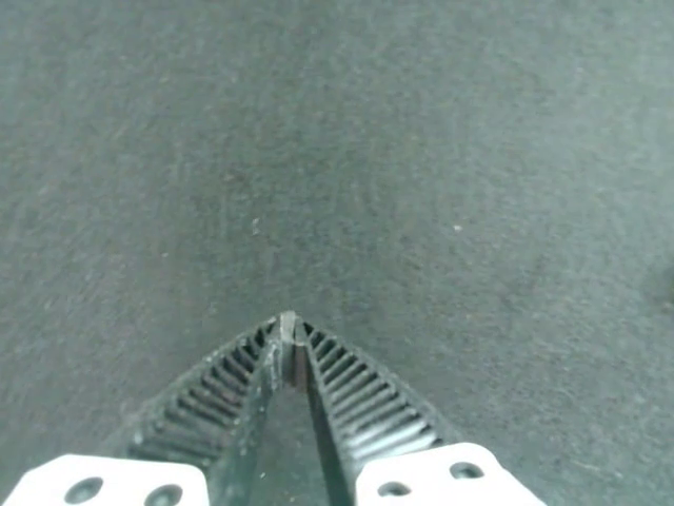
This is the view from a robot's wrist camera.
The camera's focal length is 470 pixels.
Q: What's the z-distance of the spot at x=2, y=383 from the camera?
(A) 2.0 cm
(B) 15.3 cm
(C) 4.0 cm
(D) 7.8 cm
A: (B)
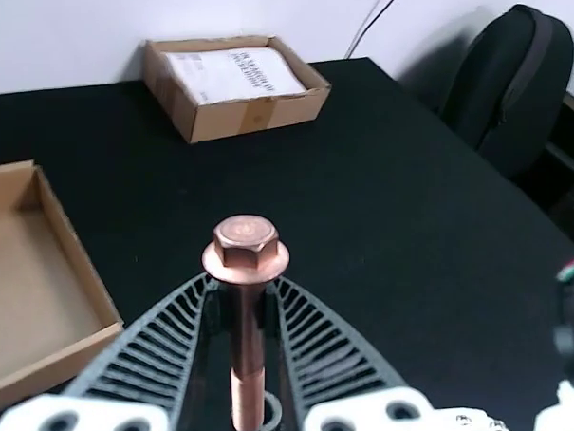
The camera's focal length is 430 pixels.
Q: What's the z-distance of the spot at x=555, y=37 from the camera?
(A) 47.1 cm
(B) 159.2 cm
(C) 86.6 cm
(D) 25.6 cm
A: (C)
